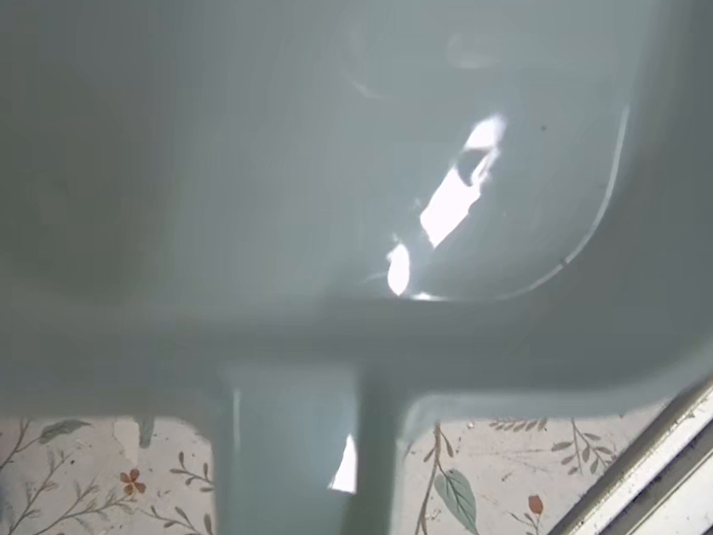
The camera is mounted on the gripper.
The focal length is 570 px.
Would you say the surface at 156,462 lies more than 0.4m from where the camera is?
no
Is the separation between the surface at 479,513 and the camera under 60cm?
yes
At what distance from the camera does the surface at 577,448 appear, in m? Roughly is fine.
0.25m
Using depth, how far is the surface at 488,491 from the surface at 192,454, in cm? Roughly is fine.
14cm
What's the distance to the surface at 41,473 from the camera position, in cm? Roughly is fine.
29cm
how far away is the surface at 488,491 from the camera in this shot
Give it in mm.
262mm
